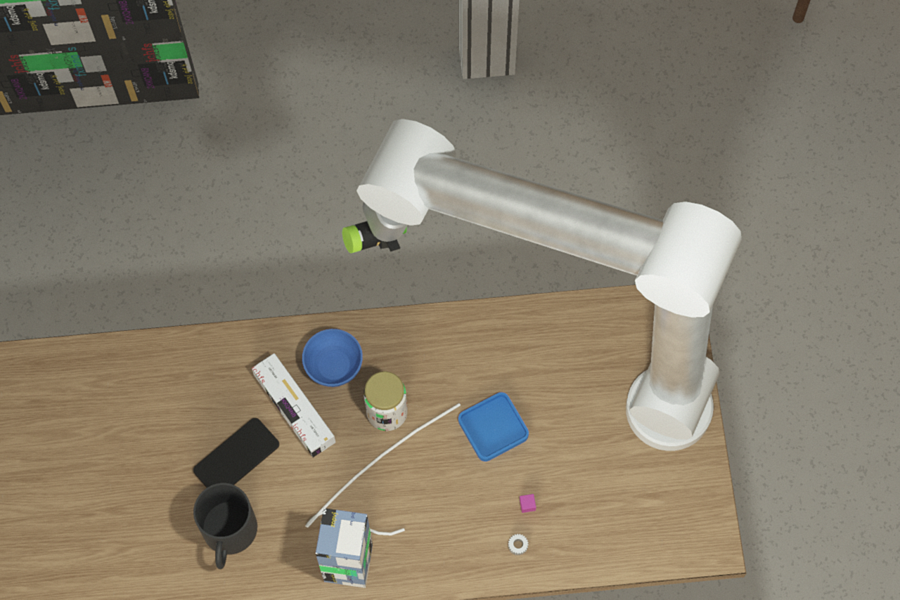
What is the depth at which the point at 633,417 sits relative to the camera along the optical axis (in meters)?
3.060

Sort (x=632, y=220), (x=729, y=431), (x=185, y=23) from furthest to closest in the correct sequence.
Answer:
(x=185, y=23) > (x=729, y=431) > (x=632, y=220)

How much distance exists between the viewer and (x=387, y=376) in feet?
9.829

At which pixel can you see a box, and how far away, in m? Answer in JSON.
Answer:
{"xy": [344, 547], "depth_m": 2.815}

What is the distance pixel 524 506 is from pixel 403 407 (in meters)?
0.257

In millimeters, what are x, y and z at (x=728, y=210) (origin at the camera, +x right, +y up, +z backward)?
(639, 206, -4222)

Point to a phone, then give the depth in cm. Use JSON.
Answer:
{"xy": [237, 454], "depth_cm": 306.7}

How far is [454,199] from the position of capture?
267.9cm

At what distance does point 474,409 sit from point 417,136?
570mm

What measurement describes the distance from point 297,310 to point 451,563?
4.102ft

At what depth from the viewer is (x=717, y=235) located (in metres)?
2.492

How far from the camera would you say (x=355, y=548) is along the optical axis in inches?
110.80

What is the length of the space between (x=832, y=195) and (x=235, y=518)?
5.988ft

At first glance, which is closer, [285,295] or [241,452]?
[241,452]

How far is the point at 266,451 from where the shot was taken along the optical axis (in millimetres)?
3069

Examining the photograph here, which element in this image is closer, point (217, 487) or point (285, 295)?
point (217, 487)

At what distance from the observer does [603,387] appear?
311.6 cm

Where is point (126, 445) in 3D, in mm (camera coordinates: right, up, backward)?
(-543, -243, -3083)

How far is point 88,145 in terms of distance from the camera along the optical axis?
4291 millimetres
